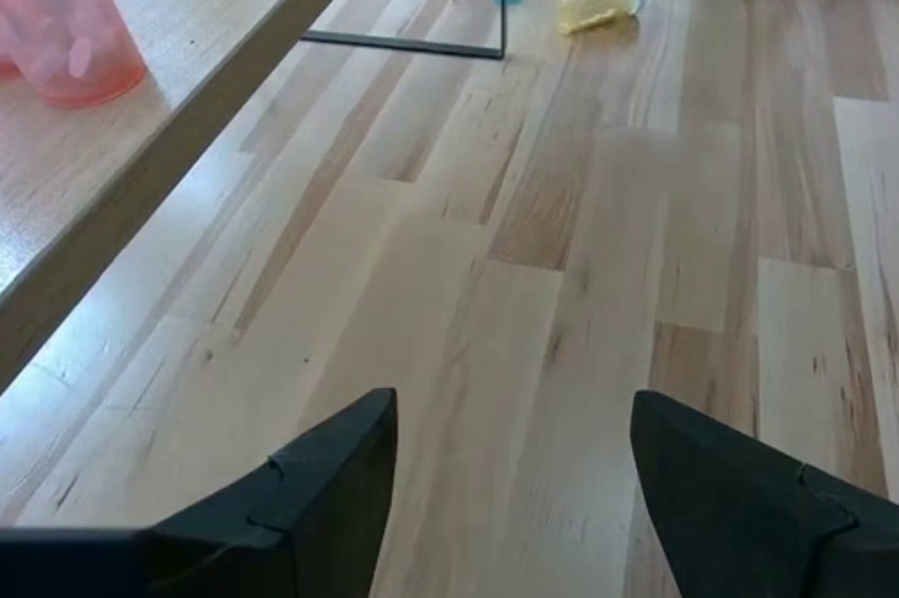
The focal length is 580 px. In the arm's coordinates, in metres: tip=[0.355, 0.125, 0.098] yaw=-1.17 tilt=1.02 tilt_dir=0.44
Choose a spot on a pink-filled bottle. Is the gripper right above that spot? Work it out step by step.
Pink-filled bottle: pixel (61, 29)
Where the gripper would land: (525, 573)
Gap right in the image ≈ -0.085 m
Gap up in the image ≈ 0.058 m
Image right, in the arm's axes = (cos(yaw), sin(yaw)) = (cos(-1.17), sin(-1.17)) = (0.390, -0.921)
Image up, in the arm's axes = (-sin(yaw), cos(yaw)) = (0.921, 0.390)
Move = gap right · image right + gap up · image up = -0.085 · (0.390, -0.921) + 0.058 · (0.921, 0.390) = (0.020, 0.101) m
New position = tip + move = (0.355, 0.125) + (0.020, 0.101) = (0.375, 0.226) m
Length of the move = √(0.020² + 0.101²) = 0.103 m
Lined up (within 0.02 m)? 0.103 ≥ 0.02, so no
